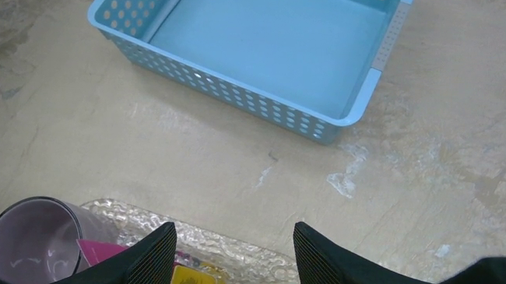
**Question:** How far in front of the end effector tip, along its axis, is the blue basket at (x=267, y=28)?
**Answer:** Looks like 0.32 m.

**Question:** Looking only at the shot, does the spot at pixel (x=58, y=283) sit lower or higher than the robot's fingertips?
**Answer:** The spot at pixel (x=58, y=283) is lower in the shot.

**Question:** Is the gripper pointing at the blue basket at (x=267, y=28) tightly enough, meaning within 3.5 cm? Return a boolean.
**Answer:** false

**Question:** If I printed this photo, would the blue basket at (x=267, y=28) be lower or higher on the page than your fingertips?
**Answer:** In the photo, the blue basket at (x=267, y=28) appears higher than the fingertips.

